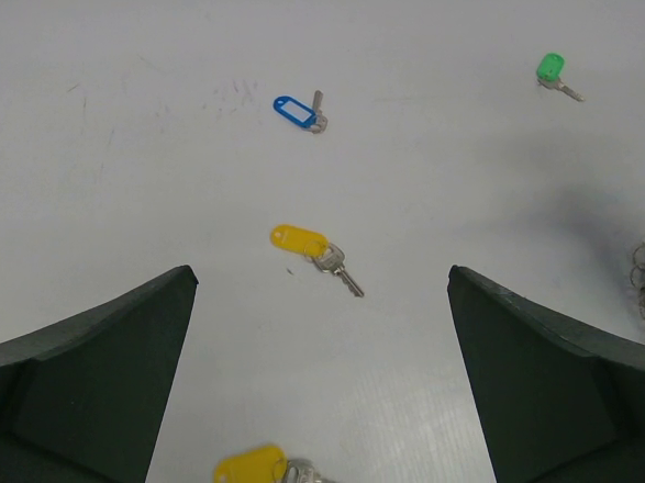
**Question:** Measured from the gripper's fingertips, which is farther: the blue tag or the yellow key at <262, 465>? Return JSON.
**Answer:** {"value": "blue tag"}

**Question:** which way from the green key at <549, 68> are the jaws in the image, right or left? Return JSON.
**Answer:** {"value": "left"}

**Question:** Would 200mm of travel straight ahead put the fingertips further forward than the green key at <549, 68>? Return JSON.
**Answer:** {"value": false}

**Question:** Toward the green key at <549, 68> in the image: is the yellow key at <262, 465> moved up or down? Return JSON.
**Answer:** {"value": "up"}

